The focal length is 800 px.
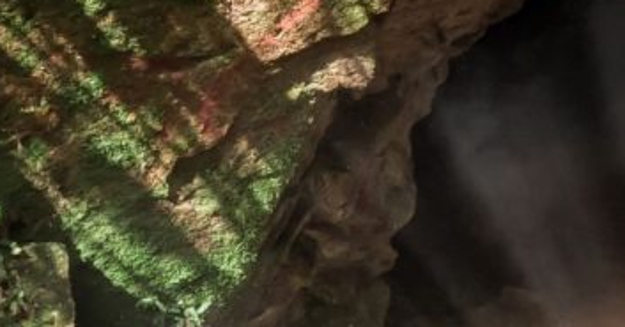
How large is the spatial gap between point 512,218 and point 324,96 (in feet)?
15.1

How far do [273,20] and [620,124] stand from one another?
19.5 ft

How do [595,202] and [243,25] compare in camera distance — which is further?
[595,202]

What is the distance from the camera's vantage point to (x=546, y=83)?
861cm

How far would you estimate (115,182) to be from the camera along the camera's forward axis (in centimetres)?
393

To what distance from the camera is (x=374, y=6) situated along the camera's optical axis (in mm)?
3967

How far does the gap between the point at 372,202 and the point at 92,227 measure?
2.11 metres

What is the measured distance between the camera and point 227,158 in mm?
4184

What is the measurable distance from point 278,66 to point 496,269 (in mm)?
4538

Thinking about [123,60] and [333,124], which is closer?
[123,60]

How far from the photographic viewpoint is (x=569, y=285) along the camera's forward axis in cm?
753

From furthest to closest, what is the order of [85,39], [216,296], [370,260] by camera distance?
[370,260] → [216,296] → [85,39]

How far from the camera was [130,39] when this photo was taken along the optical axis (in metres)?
3.66

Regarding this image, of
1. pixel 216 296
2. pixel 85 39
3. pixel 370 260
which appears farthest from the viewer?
pixel 370 260

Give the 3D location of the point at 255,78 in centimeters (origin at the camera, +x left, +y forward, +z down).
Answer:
(27, 402, -41)

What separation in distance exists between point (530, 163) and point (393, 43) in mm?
4328

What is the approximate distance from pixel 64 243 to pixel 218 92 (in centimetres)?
101

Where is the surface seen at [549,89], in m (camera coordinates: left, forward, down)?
(-2.61, 8.63, -0.83)

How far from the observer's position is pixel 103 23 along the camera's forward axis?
361 cm

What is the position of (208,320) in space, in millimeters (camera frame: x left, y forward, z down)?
(566, 4428, 868)

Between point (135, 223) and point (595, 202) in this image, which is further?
point (595, 202)

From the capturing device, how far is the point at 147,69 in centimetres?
377

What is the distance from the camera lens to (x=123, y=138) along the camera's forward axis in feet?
12.6
